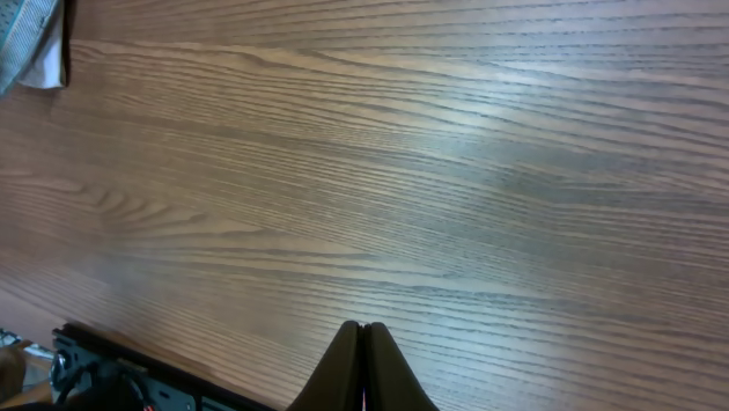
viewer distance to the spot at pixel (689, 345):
25.6 centimetres
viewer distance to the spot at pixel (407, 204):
30.6 centimetres
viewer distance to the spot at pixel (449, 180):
29.0 centimetres
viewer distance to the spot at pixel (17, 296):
54.3 centimetres
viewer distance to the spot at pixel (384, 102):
29.5 centimetres
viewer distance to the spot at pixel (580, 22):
24.0 centimetres
